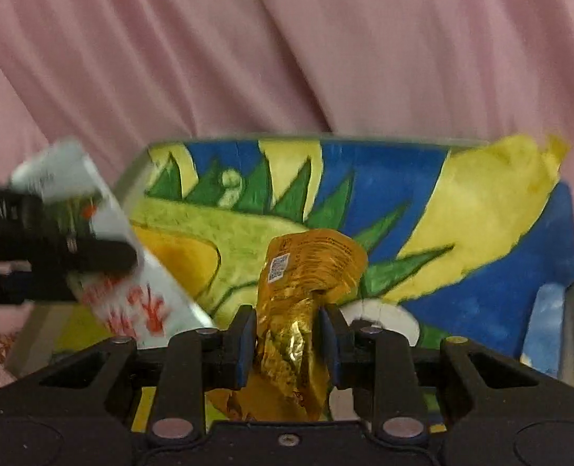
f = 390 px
[INFO] nearer of the spot at (x=103, y=39) and the spot at (x=492, y=289): The spot at (x=492, y=289).
[INFO] measured distance the spot at (x=342, y=71) to the spot at (x=231, y=353): 22.5 centimeters.
[INFO] farther of the spot at (x=284, y=395) and the spot at (x=280, y=80): The spot at (x=280, y=80).
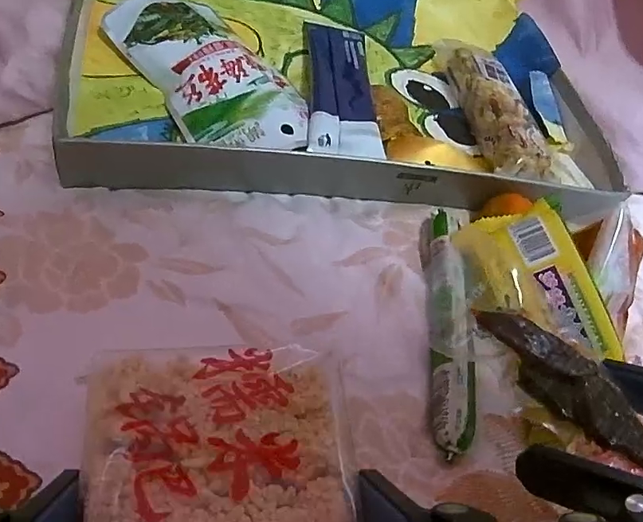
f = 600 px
[INFO] nearer of the spot at (x=491, y=423) and the spot at (x=131, y=361): The spot at (x=131, y=361).
[INFO] measured distance the spot at (x=321, y=342) to the spot at (x=131, y=361): 9.2 centimeters.
[INFO] farther of the spot at (x=503, y=185) and the spot at (x=321, y=342): The spot at (x=503, y=185).
